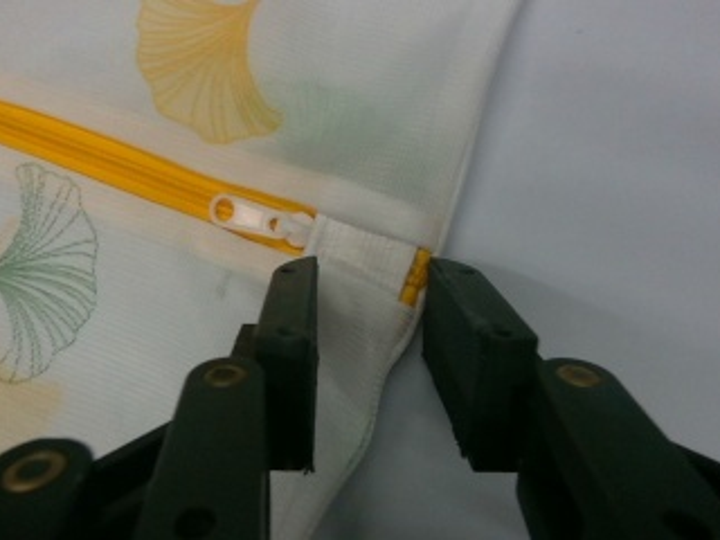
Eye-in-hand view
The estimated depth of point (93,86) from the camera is 124 millimeters.
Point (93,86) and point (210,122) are 36 millimeters apart.
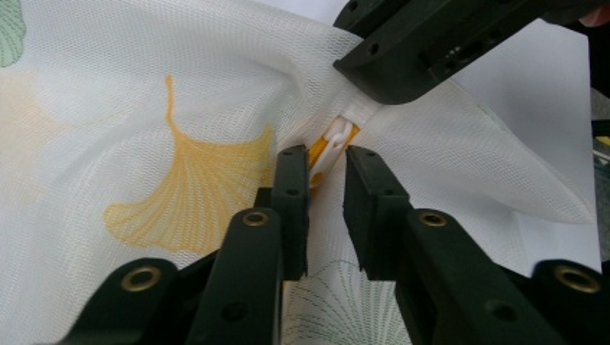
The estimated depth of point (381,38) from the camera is 92 millimeters.
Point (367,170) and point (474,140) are 48 millimeters apart.
